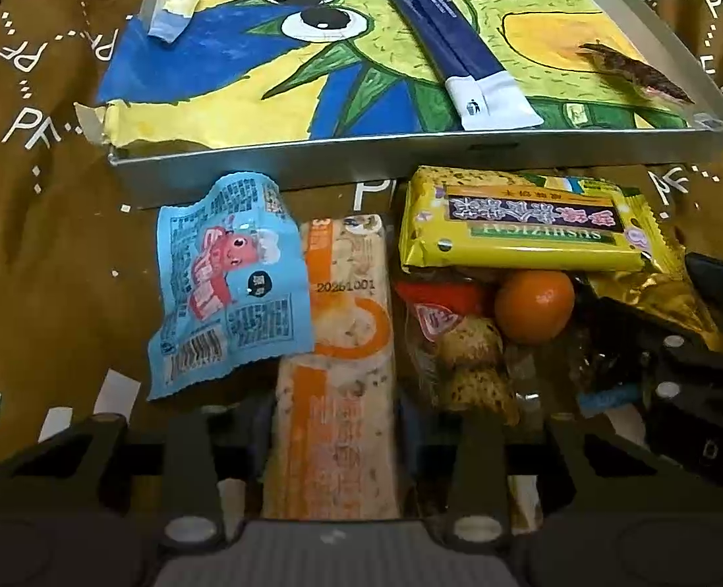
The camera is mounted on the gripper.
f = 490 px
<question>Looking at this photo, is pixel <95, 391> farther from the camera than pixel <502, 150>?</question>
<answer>no</answer>
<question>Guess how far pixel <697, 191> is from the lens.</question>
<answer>approx. 24.8 cm</answer>
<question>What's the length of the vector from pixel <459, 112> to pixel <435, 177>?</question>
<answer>approx. 6.7 cm</answer>
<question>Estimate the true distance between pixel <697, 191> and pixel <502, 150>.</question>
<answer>approx. 15.2 cm</answer>
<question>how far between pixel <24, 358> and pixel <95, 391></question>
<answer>approx. 3.5 cm</answer>
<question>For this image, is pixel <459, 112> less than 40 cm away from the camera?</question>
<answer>yes</answer>
